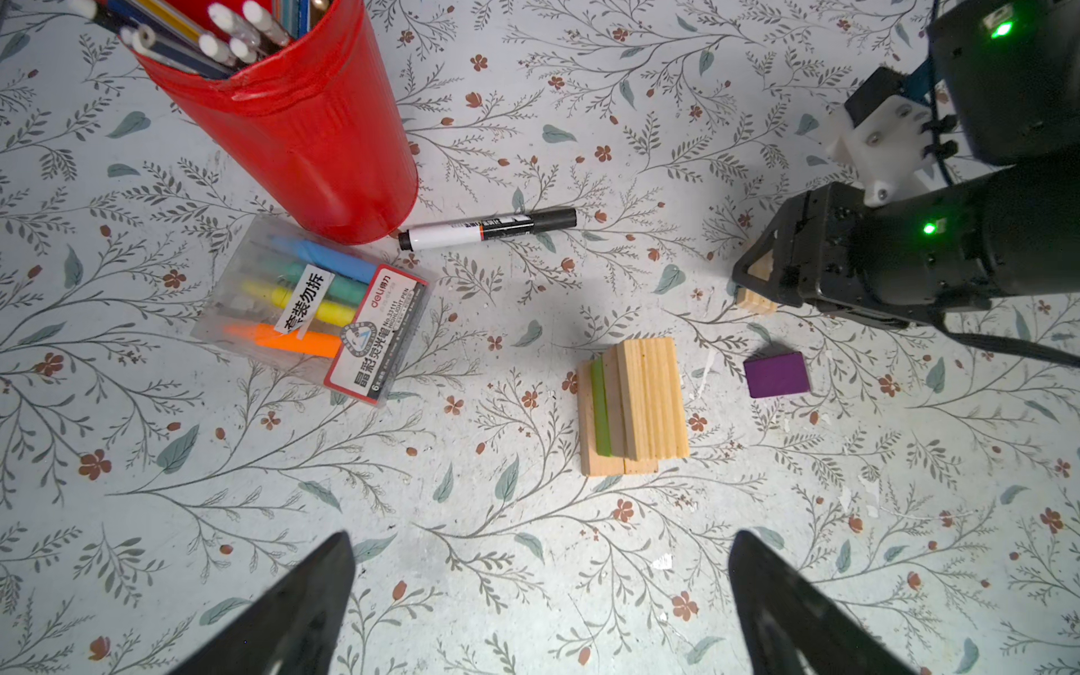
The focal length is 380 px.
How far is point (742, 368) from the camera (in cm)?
32.1
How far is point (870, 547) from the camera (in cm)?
29.9
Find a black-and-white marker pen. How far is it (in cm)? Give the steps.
Position in the image: (422, 237)
Edges: (398, 241), (576, 215)
Apparent span = sqrt((576 - 398)**2 + (241 - 215)**2) = 180 px
True span ~ 14.5 cm
Distance from the camera = focal length * true span / apparent span = 380 * 14.5 / 180 = 30.6 cm
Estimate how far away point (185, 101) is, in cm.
17.8
